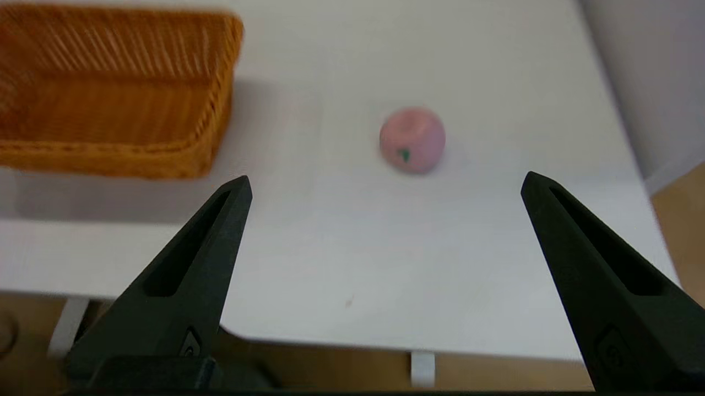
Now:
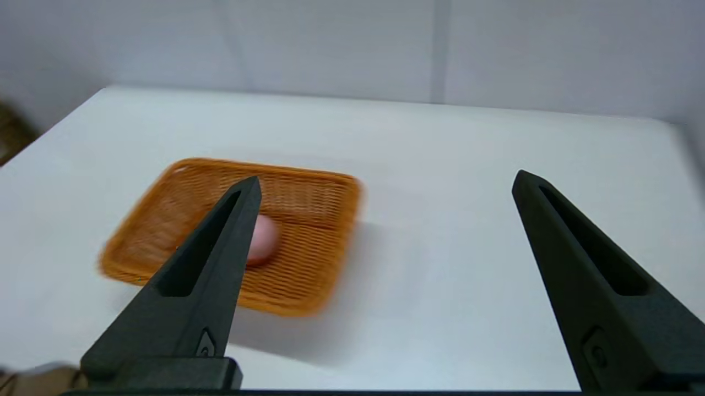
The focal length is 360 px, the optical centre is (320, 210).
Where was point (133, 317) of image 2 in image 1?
on the gripper
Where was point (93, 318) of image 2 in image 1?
out of view
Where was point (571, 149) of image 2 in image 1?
[421, 36]
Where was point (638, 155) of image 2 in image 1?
[474, 39]
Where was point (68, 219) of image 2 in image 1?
out of view
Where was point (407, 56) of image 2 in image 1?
out of view
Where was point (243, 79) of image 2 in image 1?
out of view
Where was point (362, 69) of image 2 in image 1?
out of view
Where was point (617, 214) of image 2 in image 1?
[463, 82]
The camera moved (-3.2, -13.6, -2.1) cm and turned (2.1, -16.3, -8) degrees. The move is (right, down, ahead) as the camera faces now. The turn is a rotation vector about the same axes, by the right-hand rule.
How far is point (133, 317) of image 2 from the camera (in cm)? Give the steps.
In image 1: it moves with the camera, so can't triangulate
Depth ≈ 7.0 cm
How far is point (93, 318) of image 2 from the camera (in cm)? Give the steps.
In image 1: out of view, so can't triangulate
Depth ≈ 40.7 cm
